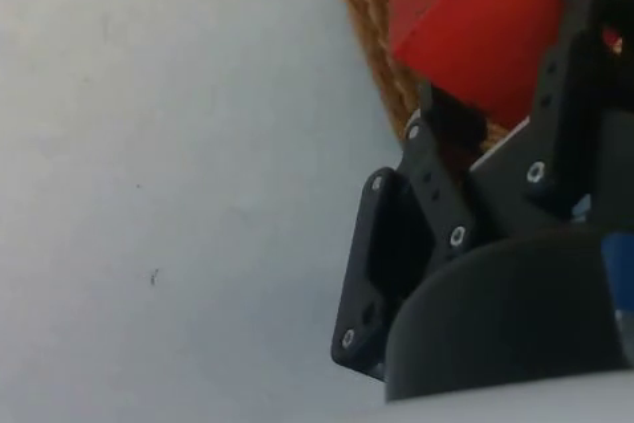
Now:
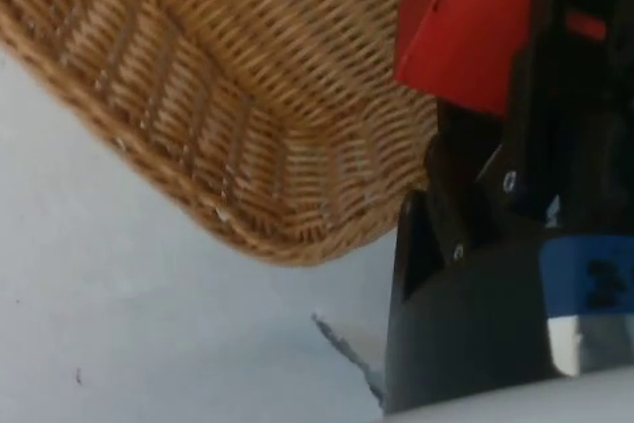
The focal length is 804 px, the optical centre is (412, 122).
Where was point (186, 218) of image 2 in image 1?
[335, 150]
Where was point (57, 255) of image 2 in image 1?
[200, 153]
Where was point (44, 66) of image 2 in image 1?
out of view
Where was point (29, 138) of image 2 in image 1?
[234, 36]
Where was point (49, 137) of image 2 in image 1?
[253, 40]
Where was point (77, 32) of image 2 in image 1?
out of view
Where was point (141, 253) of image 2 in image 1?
[277, 173]
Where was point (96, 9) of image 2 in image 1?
out of view
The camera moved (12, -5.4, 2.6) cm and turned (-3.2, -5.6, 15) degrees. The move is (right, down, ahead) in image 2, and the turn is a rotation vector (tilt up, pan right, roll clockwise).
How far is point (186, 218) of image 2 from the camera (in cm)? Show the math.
In image 1: (335, 150)
Lens distortion: small
Without the rotation = (335, 150) rotated by (3.2, 5.6, -15) degrees = (417, 114)
Disparity in x = 417 - 186 = 231 px
Pixels from centre = 417 - 412 = 5 px
Depth = (focal length * move right - pixels from centre * move ahead) / disparity = (804 * 12 - 5 * 2.6) / 231 = (9648 - 13) / 231 = 9635 / 231 = 41.7 cm
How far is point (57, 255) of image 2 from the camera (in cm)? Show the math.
In image 1: (200, 153)
Lens distortion: small
Without the rotation = (200, 153) rotated by (3.2, 5.6, -15) degrees = (291, 151)
Disparity in x = 291 - 57 = 234 px
Pixels from centre = 291 - 412 = -121 px
Depth = (focal length * move right - pixels from centre * move ahead) / disparity = (804 * 12 - (-121) * 2.6) / 234 = (9648 - (-314.6)) / 234 = 9962.6 / 234 = 42.6 cm
